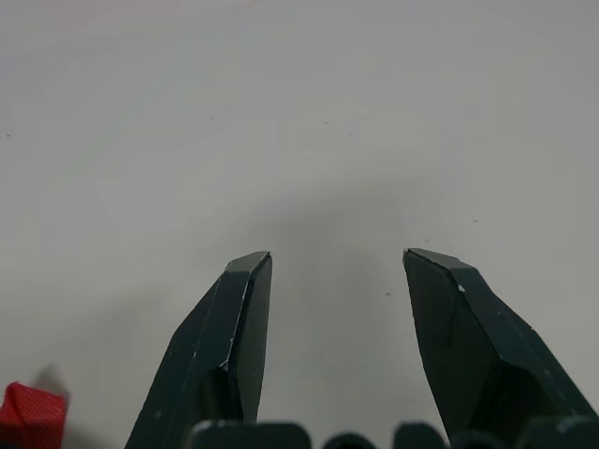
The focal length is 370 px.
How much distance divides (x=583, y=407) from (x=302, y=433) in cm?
4.3

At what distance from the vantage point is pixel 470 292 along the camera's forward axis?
0.07 metres

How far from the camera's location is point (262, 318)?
0.269ft

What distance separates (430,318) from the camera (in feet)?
0.27

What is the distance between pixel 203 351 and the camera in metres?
0.06

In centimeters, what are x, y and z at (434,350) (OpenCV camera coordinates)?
(3.0, 2.8, 8.1)

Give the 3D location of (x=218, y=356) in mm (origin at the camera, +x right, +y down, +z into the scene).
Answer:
(-13, 22, 60)

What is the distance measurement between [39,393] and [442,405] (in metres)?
0.12

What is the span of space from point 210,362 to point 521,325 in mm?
55

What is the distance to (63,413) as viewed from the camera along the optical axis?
0.377 feet

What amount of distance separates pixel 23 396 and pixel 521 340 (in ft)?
0.45

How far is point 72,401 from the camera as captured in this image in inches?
4.63

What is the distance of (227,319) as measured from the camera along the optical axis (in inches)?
2.62

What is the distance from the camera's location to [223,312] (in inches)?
2.67

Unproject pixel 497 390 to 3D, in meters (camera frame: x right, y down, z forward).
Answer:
(0.034, 0.028, 0.062)

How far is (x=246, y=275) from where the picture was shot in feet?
0.25
